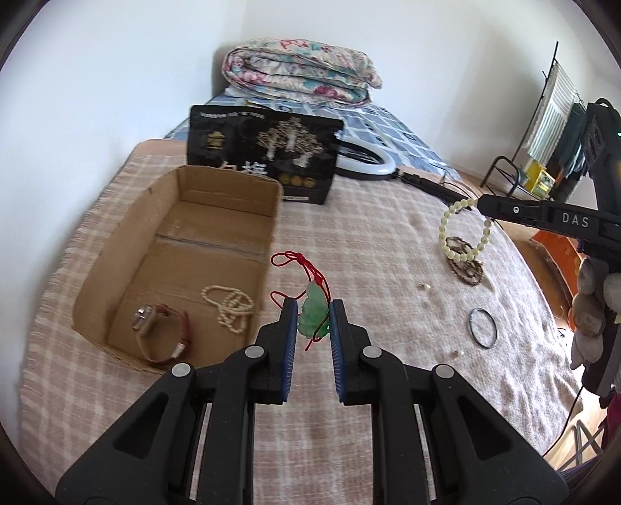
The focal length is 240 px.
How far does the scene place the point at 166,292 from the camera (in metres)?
0.230

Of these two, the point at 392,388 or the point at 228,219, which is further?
the point at 228,219

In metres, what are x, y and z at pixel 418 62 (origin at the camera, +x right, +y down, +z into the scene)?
(0.743, -1.268, 1.180)

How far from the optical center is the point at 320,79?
0.926 m

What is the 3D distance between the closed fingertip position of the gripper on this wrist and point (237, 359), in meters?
0.062

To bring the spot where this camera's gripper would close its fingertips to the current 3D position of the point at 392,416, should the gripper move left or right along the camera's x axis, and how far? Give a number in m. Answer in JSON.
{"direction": "right", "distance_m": 0.022}

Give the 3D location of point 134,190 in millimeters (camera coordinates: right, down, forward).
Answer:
(-321, -99, 339)

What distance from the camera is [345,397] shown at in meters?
0.067

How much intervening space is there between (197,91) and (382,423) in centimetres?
103.9

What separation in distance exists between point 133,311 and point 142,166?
34.0 cm

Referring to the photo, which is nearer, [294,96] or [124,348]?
[124,348]

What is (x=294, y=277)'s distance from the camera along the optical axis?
29.2 centimetres

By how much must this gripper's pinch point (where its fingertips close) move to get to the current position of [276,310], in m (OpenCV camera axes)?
(-0.038, 0.037, 0.125)

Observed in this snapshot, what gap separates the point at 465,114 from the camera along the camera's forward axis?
1443 millimetres

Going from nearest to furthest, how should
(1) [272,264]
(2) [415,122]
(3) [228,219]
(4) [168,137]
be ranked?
(1) [272,264], (3) [228,219], (4) [168,137], (2) [415,122]

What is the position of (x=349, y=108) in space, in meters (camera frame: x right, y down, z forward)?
(0.190, -0.682, 1.049)

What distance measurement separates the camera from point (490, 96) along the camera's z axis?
1282 millimetres

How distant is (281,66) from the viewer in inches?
33.55

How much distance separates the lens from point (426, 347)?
9.92 inches

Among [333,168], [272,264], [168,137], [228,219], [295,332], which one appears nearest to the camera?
[295,332]

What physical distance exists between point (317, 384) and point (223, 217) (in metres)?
0.252

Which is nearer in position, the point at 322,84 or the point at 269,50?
the point at 269,50

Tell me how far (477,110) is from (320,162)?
6.529 feet

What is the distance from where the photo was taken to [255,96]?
3.059 feet

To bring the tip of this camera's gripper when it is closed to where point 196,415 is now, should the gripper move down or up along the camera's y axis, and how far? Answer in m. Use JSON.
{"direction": "down", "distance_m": 0.022}

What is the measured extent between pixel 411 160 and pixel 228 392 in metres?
0.831

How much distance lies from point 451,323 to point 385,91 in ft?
5.363
